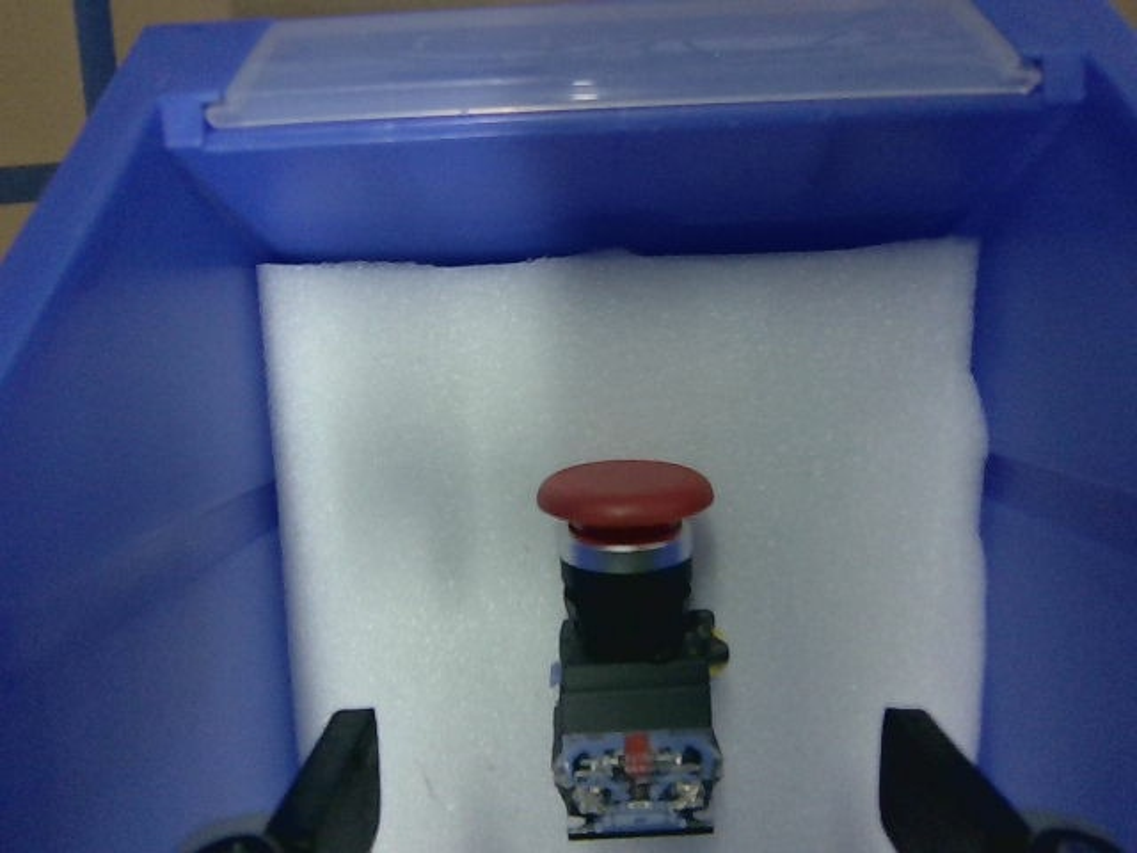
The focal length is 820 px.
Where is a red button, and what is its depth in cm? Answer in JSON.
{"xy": [633, 496], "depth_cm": 17.1}
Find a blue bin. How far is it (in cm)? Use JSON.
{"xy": [148, 706], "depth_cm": 14.8}
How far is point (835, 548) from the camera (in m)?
0.201
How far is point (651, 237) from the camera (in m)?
0.193
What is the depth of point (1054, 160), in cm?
16.1
